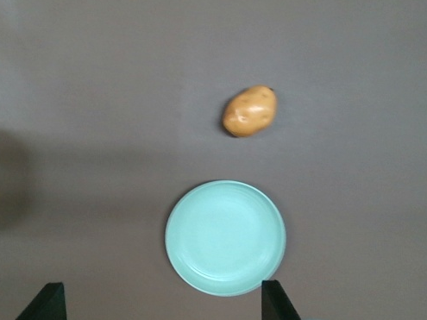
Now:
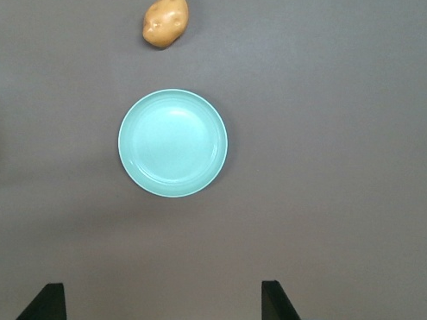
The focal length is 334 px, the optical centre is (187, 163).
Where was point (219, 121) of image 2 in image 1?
[279, 225]
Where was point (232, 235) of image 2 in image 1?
out of view
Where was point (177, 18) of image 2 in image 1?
[265, 115]
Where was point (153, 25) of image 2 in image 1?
[238, 116]
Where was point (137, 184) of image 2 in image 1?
[173, 269]
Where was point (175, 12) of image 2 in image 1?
[264, 108]
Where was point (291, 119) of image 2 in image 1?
[351, 237]
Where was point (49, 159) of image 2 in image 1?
[86, 221]
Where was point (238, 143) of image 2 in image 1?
[290, 250]
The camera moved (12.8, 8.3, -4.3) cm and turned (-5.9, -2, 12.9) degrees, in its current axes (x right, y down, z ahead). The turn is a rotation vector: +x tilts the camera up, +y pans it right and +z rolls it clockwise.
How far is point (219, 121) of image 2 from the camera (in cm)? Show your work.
Same point in image 1: (279, 225)
Lens distortion: small
With the camera's turn undone = (279, 225) rotated by (5.9, 2, -12.9) degrees = (298, 167)
Disparity in x = 298 − 219 = 79 px
Pixels from centre = 298 − 187 = 111 px
Depth = (focal length × move right − pixels from centre × move ahead) / disparity = (334 × 12.8 − 111 × (-4.3)) / 79 = (4275.2 − (-477.3)) / 79 = 4752.5 / 79 = 60.2 cm
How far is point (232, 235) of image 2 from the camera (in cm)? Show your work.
Same point in image 1: out of view, so can't triangulate
Depth by eye ≈ 66.4 cm
